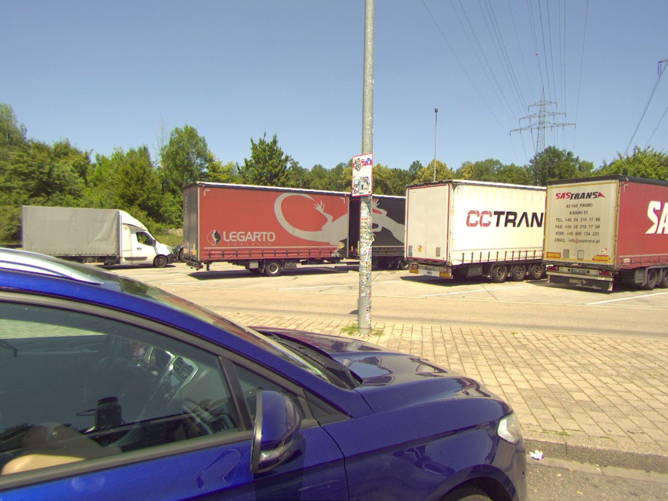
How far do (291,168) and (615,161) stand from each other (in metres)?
31.7

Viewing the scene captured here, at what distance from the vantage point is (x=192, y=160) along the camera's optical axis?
40.4 m

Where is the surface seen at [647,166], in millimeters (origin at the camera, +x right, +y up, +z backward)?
(27665, 7162, -38084)

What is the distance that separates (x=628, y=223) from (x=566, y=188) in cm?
233

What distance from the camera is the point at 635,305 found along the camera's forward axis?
39.8 feet

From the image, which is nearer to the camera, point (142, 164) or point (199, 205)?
point (199, 205)

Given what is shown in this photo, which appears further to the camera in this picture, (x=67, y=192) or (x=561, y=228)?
(x=67, y=192)

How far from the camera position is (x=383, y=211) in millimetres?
22469

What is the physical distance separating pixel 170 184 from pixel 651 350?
144 ft

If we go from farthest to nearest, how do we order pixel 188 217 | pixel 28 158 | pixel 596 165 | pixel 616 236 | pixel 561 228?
pixel 596 165 > pixel 28 158 > pixel 188 217 > pixel 561 228 > pixel 616 236

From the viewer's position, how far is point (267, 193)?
736 inches

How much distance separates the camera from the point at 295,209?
64.1 feet

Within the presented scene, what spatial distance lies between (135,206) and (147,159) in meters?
14.4

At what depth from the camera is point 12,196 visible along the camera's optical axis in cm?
3356

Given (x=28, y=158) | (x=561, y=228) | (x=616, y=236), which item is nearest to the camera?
(x=616, y=236)

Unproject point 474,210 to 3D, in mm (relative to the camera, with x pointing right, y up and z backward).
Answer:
(5630, 1562, -16900)

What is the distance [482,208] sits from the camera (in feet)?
56.2

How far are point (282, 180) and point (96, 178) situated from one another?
68.5 feet

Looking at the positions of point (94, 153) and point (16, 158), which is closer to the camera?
point (16, 158)

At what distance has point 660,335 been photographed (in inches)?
265

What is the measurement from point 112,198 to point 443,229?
1254 inches

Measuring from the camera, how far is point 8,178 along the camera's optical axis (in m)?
34.7

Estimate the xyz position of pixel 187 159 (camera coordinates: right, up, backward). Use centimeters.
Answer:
(-1433, 853, -3938)
